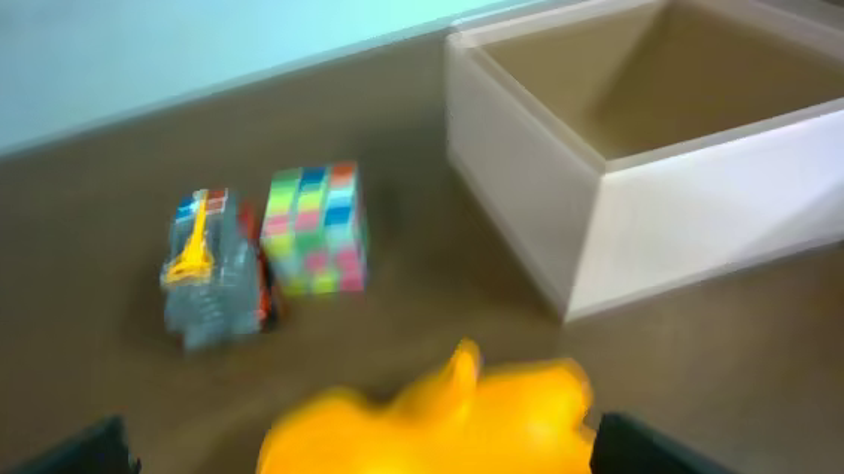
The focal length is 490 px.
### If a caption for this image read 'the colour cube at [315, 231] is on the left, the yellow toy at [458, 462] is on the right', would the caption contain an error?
No

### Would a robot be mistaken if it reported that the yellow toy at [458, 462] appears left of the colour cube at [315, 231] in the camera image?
Yes

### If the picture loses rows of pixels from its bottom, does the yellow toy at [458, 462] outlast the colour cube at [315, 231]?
No

